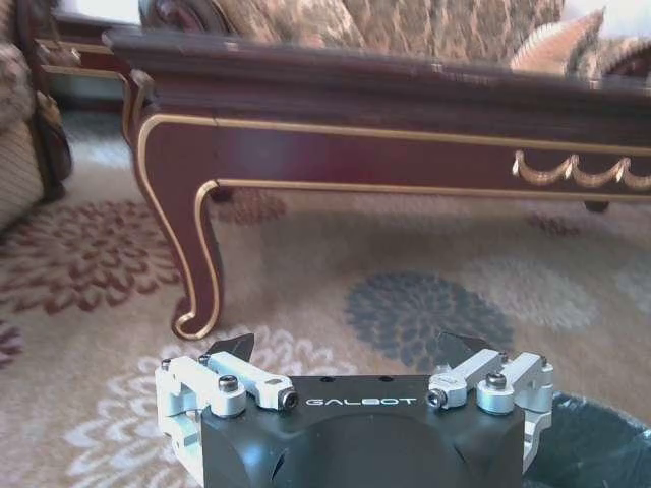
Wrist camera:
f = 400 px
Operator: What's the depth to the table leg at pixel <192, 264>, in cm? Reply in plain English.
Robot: Seen from the camera, the table leg at pixel <192, 264> lies at a depth of 68.4 cm.
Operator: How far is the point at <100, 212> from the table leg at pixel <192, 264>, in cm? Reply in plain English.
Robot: Measured point to point, the point at <100, 212> and the table leg at pixel <192, 264> are 68.8 cm apart.
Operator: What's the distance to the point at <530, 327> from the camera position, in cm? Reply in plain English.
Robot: The range from the camera to the point at <530, 327> is 89.5 cm.
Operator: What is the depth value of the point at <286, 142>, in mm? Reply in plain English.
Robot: In this image, the depth of the point at <286, 142> is roughly 605 mm.
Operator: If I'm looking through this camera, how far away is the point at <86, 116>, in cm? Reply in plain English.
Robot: The camera is separated from the point at <86, 116> by 224.6 cm.
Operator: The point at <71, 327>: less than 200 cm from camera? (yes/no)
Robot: yes
